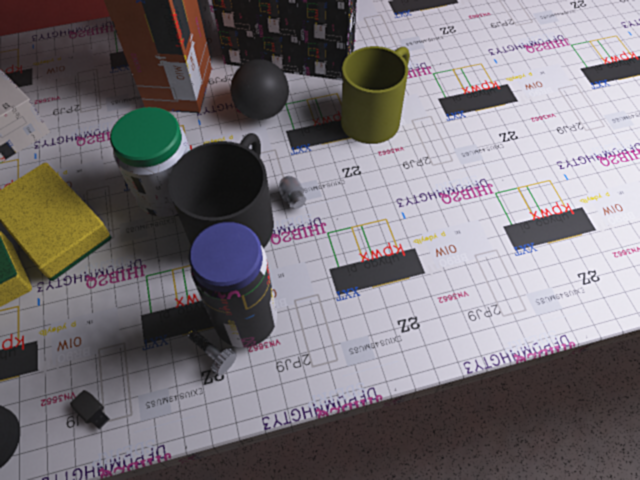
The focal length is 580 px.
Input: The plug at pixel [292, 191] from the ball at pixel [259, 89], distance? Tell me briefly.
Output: Estimated: 0.120 meters.
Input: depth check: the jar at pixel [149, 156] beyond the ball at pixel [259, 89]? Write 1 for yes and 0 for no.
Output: 0
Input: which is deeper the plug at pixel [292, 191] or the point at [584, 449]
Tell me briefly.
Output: the point at [584, 449]
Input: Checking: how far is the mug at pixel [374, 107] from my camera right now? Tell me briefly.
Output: Approximately 0.606 meters.
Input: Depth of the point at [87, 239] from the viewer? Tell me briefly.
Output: About 0.568 meters.
